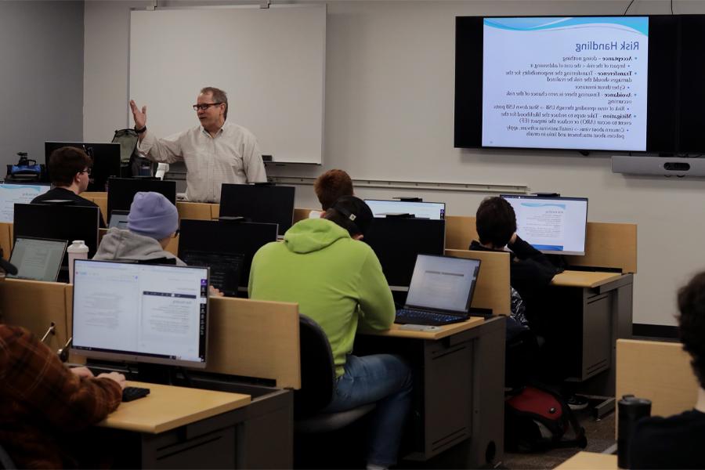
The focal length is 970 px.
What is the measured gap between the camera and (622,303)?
5.48 m

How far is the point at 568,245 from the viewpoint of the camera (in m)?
5.69

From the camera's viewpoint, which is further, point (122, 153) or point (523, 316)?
point (122, 153)

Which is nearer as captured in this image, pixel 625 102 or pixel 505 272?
pixel 505 272

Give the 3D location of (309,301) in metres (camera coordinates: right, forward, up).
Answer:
(-0.16, 3.48, -0.24)

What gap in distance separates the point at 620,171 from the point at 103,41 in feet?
15.1

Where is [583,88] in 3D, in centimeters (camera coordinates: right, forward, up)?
(168, 707, 107)

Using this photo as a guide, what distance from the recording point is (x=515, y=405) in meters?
4.54

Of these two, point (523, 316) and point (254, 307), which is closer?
point (254, 307)

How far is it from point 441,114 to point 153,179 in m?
2.75

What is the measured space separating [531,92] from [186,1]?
3.08 metres

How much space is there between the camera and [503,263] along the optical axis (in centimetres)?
416

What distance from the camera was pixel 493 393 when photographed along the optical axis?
4.24 meters

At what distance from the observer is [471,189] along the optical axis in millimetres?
7504

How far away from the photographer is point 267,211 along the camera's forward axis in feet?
17.1

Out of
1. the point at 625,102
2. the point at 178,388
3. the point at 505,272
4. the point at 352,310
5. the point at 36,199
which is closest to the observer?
the point at 178,388

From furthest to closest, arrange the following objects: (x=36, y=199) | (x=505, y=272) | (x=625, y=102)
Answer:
(x=625, y=102) → (x=36, y=199) → (x=505, y=272)

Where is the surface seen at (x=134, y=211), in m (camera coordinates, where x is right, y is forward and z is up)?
(-0.83, 3.71, 0.09)

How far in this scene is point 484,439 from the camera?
4.19 metres

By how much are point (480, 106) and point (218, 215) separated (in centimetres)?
266

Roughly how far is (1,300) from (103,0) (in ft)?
18.4

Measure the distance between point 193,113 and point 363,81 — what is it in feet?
4.84

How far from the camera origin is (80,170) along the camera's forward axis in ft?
16.5
